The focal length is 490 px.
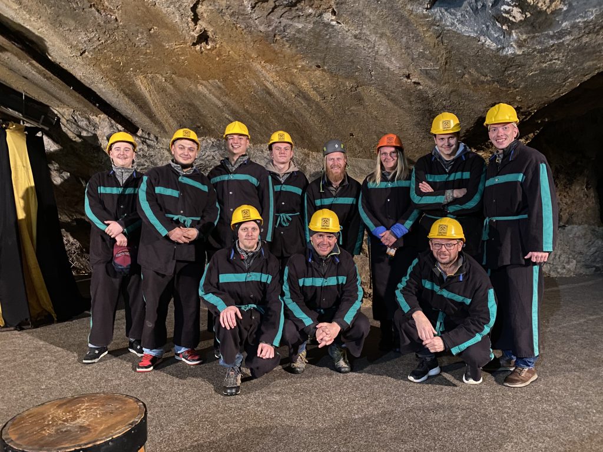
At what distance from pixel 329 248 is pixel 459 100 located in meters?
1.92

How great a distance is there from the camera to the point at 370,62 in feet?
14.0

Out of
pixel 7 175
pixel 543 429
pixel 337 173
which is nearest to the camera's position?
pixel 543 429

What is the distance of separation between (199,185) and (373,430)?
7.40ft

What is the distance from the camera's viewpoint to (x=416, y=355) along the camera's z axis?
3.70 meters

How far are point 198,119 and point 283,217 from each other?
2.03 m

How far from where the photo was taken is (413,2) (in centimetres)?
369

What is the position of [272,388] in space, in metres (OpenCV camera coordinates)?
(-0.19, 1.10, 3.34)

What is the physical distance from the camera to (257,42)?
14.6 feet

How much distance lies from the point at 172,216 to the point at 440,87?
2.54 m

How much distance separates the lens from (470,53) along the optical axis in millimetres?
3932

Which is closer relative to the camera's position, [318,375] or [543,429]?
[543,429]

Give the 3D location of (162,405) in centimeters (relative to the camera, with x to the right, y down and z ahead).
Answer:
(-86, 112, 308)

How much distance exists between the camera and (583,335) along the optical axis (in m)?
4.37

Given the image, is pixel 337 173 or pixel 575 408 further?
pixel 337 173

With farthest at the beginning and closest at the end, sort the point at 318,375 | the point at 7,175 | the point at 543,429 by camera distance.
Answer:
1. the point at 7,175
2. the point at 318,375
3. the point at 543,429

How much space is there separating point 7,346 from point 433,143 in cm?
445

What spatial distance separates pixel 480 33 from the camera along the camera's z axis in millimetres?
3795

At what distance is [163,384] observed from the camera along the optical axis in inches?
136

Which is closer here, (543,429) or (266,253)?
(543,429)

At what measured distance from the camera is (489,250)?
141 inches

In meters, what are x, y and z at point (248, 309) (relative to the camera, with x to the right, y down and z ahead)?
(-0.38, 0.59, 3.50)

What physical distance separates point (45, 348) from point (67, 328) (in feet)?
2.15
